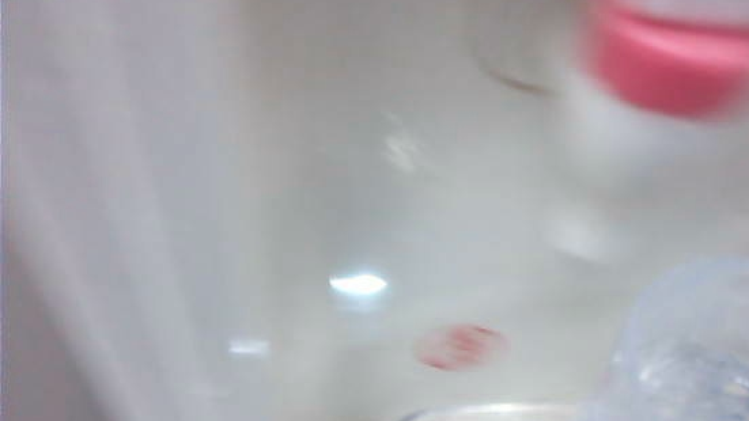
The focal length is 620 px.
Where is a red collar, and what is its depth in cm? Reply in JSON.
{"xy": [680, 59], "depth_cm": 7.7}
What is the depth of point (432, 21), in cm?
12.5
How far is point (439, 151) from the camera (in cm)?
14.9
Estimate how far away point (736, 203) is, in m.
0.183
